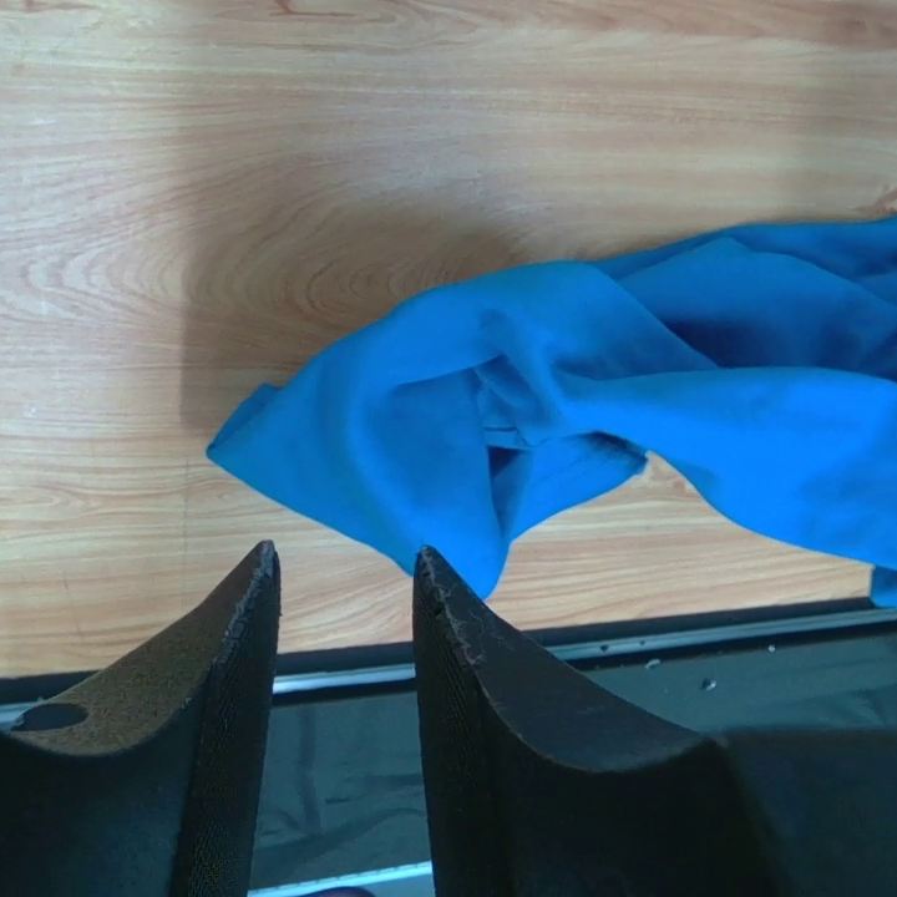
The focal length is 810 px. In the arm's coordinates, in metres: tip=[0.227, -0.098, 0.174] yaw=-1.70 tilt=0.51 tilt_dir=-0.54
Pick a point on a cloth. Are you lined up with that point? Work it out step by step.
Cloth: pixel (882, 450)
Where the gripper would land: (249, 331)
Error right in the image ≈ 0.184 m
Error up in the image ≈ -0.018 m
Image right, in the arm's axes = (cos(yaw), sin(yaw)) = (cos(-1.70), sin(-1.70)) = (-0.129, -0.992)
Image up, in the arm's axes = (-sin(yaw), cos(yaw)) = (0.992, -0.129)
Move = error right * image right + error up * image up = 0.184 * (-0.129, -0.992) + (-0.018) * (0.992, -0.129) = (-0.042, -0.180) m
Goal = tip + move = (0.227, -0.098) + (-0.042, -0.180) = (0.185, -0.278) m
Distance to move = sqrt((-0.042)^2 + (-0.180)^2) = 0.185 m
Lined up (within 0.02 m)? 0.185 >= 0.02, so no
